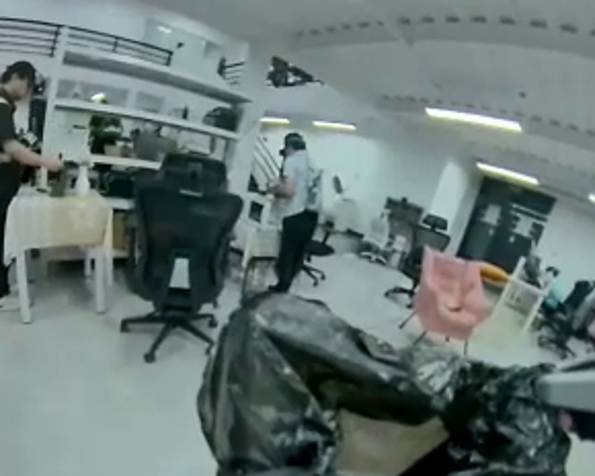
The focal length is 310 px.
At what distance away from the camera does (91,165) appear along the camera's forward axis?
6.621 ft

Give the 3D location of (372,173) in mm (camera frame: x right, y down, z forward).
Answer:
(1515, -1356, 6405)

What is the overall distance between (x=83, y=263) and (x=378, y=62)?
4.214 meters

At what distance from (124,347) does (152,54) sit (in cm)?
861.6

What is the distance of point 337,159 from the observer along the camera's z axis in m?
6.758

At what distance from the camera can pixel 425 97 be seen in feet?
15.179

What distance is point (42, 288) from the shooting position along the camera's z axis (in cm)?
204.2

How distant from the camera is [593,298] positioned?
3358mm

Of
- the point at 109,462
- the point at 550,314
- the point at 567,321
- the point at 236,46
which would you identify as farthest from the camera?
the point at 236,46

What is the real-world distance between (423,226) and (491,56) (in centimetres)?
228.8

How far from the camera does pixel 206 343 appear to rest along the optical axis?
6.231 feet

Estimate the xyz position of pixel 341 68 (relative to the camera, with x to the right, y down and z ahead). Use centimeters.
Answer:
(63.1, -255.4, 456.3)

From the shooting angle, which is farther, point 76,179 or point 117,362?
point 76,179

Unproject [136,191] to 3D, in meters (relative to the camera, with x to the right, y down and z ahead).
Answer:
(-0.734, -0.236, 1.375)

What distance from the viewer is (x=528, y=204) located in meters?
5.519

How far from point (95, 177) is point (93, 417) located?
7.051 ft

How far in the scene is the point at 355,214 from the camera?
6669 millimetres

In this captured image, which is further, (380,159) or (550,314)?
(380,159)

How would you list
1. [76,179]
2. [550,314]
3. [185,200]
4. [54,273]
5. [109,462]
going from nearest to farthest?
[109,462], [185,200], [76,179], [54,273], [550,314]

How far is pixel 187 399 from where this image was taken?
136.1 cm

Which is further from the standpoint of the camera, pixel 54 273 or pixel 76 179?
pixel 54 273

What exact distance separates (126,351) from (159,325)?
0.391 m

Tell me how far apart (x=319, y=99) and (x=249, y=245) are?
4.927m
